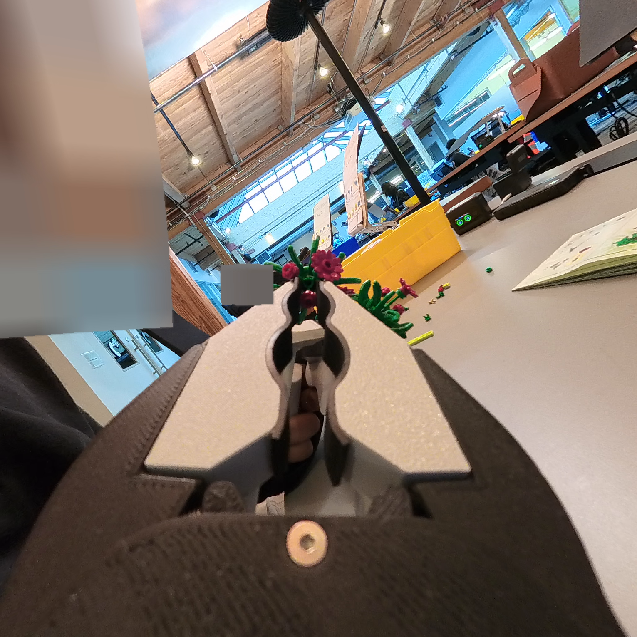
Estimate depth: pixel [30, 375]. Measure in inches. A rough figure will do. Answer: 11
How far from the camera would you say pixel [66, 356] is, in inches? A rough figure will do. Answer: 145
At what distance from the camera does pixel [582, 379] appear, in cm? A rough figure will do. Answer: 19
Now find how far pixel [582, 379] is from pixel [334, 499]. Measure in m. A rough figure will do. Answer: 0.16
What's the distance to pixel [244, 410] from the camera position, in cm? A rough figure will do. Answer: 8
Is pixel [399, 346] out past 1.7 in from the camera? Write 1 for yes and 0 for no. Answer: 1
